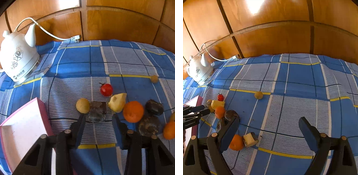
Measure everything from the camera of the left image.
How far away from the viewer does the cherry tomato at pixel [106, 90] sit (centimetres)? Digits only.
16.2
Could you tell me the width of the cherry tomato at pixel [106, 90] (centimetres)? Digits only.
2.6
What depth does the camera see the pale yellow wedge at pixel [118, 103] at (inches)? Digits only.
5.0
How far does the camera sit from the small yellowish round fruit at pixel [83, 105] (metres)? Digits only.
0.142
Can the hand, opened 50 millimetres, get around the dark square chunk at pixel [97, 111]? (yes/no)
Yes.
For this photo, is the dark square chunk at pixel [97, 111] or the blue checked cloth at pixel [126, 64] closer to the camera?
dark square chunk
